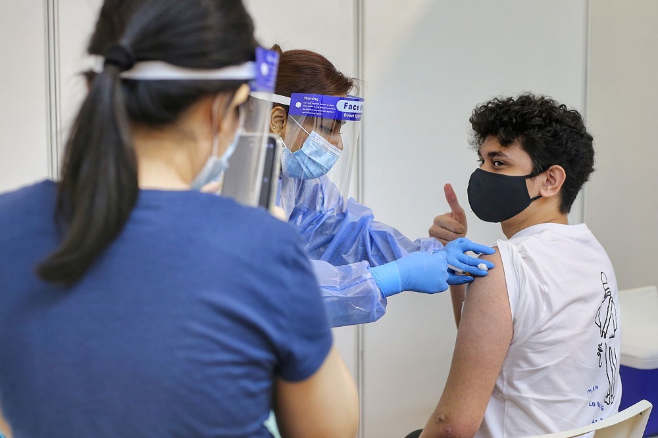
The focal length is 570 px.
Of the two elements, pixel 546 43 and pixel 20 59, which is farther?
pixel 546 43

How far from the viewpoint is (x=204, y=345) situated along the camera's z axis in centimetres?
56

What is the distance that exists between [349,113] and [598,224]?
1.94m

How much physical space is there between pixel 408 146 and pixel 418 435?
1.28 metres

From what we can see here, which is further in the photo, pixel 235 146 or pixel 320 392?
pixel 235 146

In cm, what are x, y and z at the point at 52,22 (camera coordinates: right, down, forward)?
(-98, -69, 200)

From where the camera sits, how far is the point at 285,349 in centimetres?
60

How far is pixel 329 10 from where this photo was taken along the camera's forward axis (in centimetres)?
240

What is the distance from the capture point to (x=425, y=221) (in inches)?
104

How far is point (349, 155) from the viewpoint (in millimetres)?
1718

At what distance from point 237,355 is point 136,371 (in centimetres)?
10

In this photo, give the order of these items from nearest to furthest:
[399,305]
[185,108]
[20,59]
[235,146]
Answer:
[185,108], [235,146], [20,59], [399,305]

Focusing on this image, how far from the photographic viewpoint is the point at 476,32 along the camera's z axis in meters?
2.67

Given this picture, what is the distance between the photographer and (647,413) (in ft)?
4.03

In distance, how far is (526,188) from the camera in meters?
1.58

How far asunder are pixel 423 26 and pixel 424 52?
0.38ft

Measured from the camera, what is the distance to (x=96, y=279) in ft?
1.87

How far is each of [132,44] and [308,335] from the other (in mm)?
362

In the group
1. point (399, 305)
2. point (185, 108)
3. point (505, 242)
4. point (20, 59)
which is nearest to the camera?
point (185, 108)

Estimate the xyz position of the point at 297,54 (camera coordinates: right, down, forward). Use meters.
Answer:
(-0.09, -0.47, 1.60)

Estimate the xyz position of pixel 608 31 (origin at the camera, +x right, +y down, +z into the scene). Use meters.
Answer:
(1.40, -0.94, 2.83)

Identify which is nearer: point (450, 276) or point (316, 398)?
point (316, 398)

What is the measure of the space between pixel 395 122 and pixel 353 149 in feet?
2.87
